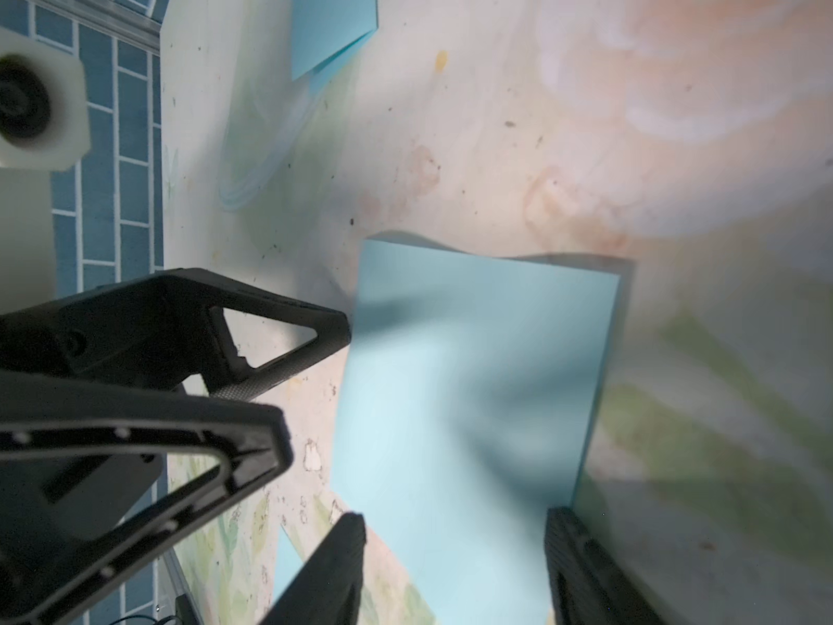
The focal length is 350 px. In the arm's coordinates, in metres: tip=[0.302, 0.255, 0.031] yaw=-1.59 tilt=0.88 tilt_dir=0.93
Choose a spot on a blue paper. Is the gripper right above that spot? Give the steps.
Blue paper: pixel (478, 348)
Where the gripper would land: (499, 496)
Gap right in the image ≈ -0.008 m
Gap up in the image ≈ 0.043 m
Image right, in the arm's axes = (cos(yaw), sin(yaw)) = (cos(-1.59), sin(-1.59)) = (-0.019, -1.000)
Image up, in the arm's axes = (-sin(yaw), cos(yaw)) = (1.000, -0.019)
Move = gap right × image right + gap up × image up = -0.008 × (-0.019, -1.000) + 0.043 × (1.000, -0.019) = (0.043, 0.007) m
New position = tip + move = (0.302, 0.255) + (0.043, 0.007) = (0.345, 0.262) m
Length of the move = √(0.043² + 0.007²) = 0.044 m
Lined up (within 0.02 m)? 0.044 ≥ 0.02, so no
